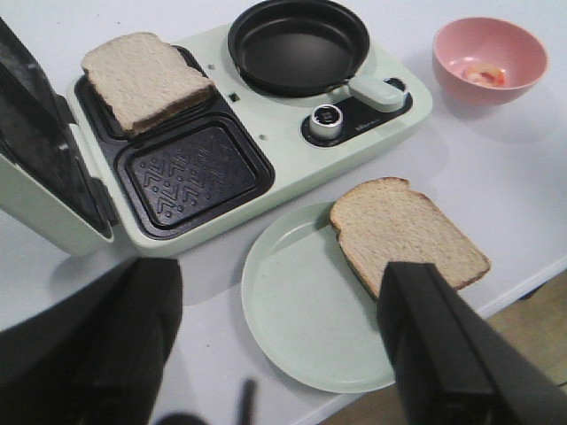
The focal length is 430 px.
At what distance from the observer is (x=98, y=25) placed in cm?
65.1

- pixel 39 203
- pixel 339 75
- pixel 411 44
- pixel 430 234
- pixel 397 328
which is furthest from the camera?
pixel 411 44

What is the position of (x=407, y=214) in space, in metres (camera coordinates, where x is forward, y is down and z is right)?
(0.428, 0.021, 0.122)

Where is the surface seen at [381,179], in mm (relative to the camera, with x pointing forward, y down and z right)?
(447, -14, 100)

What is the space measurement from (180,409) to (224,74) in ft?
1.137

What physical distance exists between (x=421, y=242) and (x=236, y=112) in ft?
0.766

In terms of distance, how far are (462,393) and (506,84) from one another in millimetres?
576

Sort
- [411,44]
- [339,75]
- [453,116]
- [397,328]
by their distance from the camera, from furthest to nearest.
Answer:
1. [411,44]
2. [453,116]
3. [339,75]
4. [397,328]

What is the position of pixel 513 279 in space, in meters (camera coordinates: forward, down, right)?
(0.429, 0.085, 0.224)

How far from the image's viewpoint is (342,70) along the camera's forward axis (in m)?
0.509

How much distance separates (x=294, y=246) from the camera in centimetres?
44.0

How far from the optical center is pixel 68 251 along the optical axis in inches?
12.72

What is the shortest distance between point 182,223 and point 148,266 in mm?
292

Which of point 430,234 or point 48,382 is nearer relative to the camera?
point 48,382

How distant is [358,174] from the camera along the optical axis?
0.498 m

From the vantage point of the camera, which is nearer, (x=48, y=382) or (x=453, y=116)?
(x=48, y=382)

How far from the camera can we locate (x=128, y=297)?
9.5 cm

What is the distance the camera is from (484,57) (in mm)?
578

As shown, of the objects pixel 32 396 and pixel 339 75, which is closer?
pixel 32 396

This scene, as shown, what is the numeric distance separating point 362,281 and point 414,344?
1.058 ft

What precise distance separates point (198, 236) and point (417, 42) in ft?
1.432

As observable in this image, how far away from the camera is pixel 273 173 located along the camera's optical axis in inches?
16.62

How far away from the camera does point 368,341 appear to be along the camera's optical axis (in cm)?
38.9
